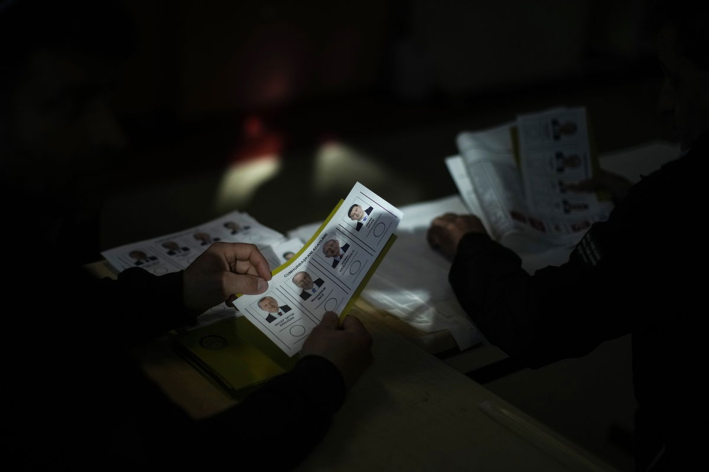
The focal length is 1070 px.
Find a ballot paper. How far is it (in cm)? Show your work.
Location: (195, 245)
Edge pixels: (109, 262), (301, 241)
Apparent size = √((301 - 109)² + (262 - 241)²) = 193 px
Physical size ≈ 24.0 cm
Depth = focal length × physical size / apparent size = 1070 × 24.0 / 193 = 133.1 cm
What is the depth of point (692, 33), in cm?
102.5
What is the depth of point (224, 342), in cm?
113.2
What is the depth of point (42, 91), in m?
0.909
